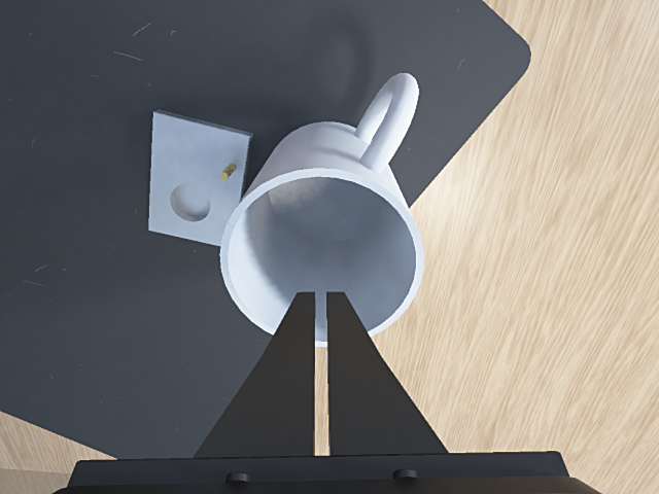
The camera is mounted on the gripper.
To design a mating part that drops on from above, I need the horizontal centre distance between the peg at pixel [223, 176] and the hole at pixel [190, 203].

4 cm

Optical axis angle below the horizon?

63°

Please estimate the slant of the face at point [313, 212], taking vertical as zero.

90°

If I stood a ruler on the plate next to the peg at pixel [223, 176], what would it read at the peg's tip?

2 cm

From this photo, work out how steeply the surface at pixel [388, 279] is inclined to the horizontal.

90°

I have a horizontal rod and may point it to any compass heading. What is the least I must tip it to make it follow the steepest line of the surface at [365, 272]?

90°

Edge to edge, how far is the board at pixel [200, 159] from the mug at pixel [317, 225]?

1 cm

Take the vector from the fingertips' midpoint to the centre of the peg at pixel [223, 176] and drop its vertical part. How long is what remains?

6 cm

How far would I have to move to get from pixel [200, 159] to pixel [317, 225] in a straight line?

8 cm

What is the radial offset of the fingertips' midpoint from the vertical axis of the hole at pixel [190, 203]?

9 cm

